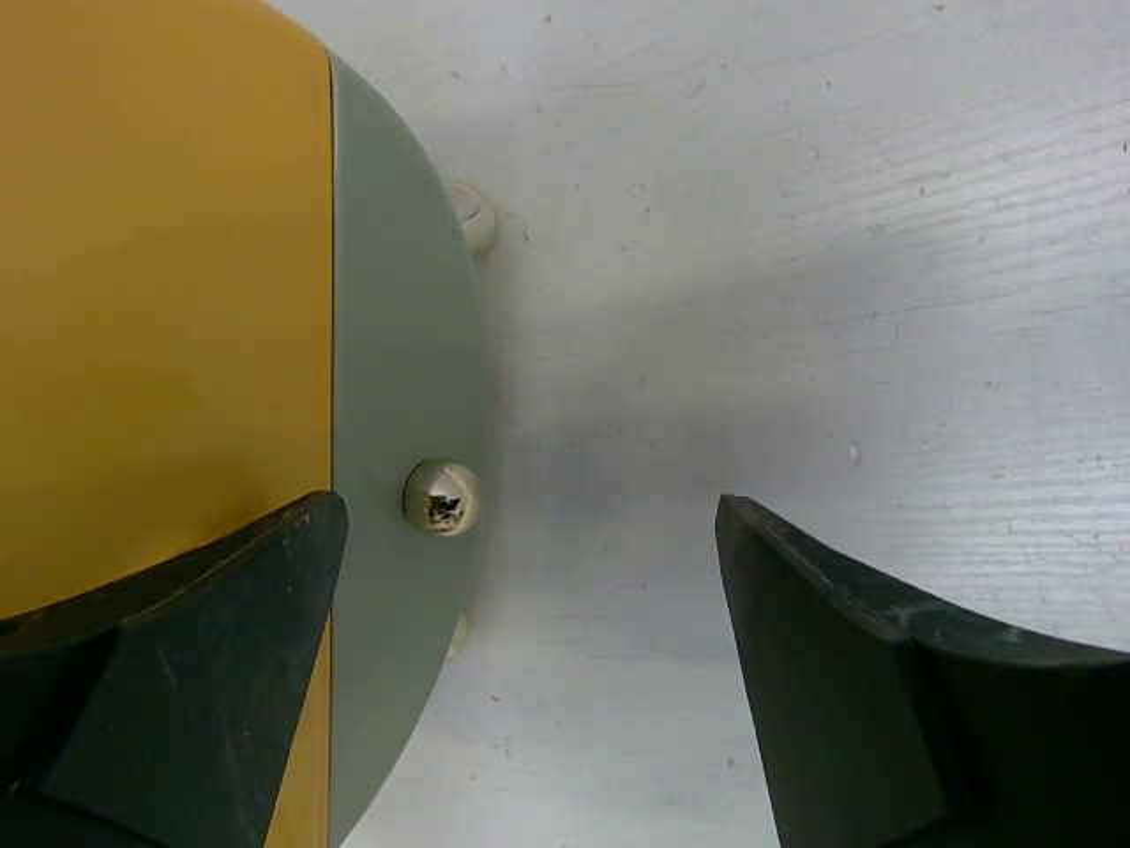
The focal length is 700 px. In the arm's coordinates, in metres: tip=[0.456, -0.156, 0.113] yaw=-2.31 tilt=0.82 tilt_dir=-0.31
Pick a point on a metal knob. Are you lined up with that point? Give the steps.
Metal knob: pixel (442, 490)
Spot straight below the gripper: (649, 443)
Offset right in the picture ≈ -0.039 m
Offset up in the picture ≈ -0.006 m
Picture right, in the arm's axes = (cos(yaw), sin(yaw)) = (cos(-2.31), sin(-2.31)) = (-0.674, -0.739)
Picture up, in the arm's axes = (-sin(yaw), cos(yaw)) = (0.739, -0.674)
Move = offset right × picture right + offset up × picture up = -0.039 × (-0.674, -0.739) + (-0.006) × (0.739, -0.674) = (0.022, 0.033) m
Target = tip + move = (0.456, -0.156) + (0.022, 0.033) = (0.478, -0.123) m
Distance to move = √(0.022² + 0.033²) = 0.040 m
Lined up (within 0.02 m)? 0.040 ≥ 0.02, so no
